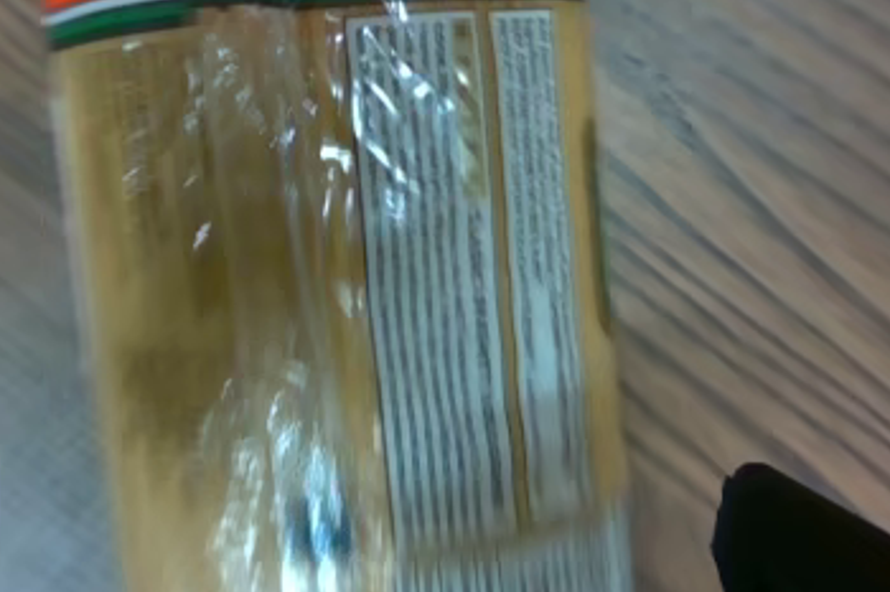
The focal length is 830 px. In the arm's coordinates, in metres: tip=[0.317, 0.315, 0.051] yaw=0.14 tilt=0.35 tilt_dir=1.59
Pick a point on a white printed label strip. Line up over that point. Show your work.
White printed label strip: pixel (413, 52)
Spot straight below the gripper: (352, 444)
Offset right in the picture ≈ 0.009 m
Offset up in the picture ≈ 0.054 m
Picture right, in the arm's axes = (cos(yaw), sin(yaw)) = (cos(0.14), sin(0.14)) = (0.990, 0.140)
Picture up, in the arm's axes = (-sin(yaw), cos(yaw)) = (-0.140, 0.990)
Move = offset right × picture right + offset up × picture up = 0.009 × (0.990, 0.140) + 0.054 × (-0.140, 0.990) = (0.001, 0.055) m
Goal = tip + move = (0.317, 0.315) + (0.001, 0.055) = (0.318, 0.370) m
Length of the move = √(0.001² + 0.055²) = 0.055 m
Already lined up (within 0.02 m)? 0.055 ≥ 0.02, so no
